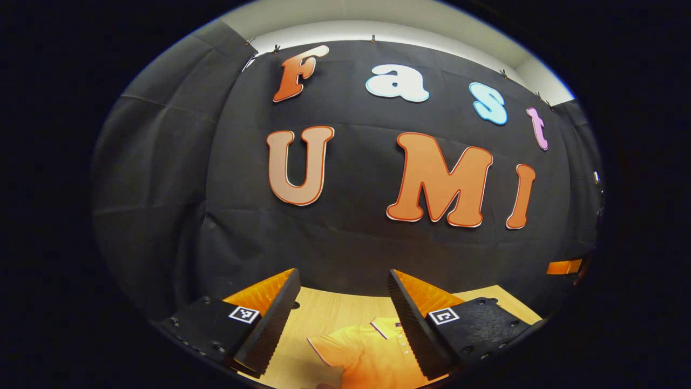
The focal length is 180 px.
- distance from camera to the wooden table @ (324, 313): 46.9 cm
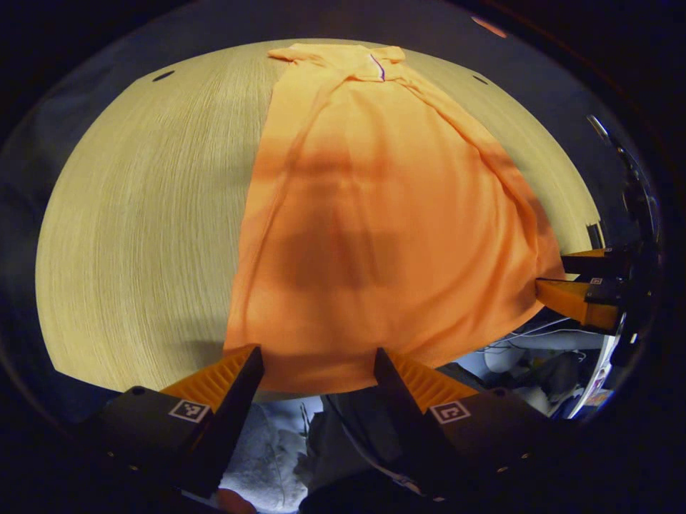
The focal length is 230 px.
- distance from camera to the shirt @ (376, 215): 16.7 cm
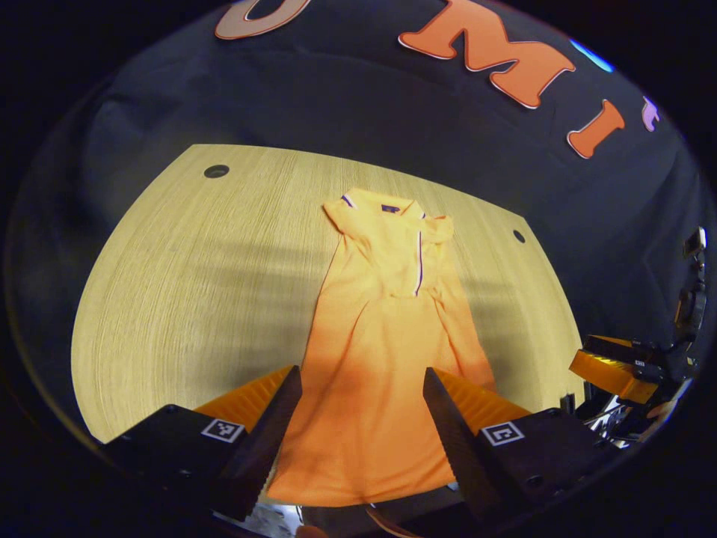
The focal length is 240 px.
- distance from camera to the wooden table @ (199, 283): 28.2 cm
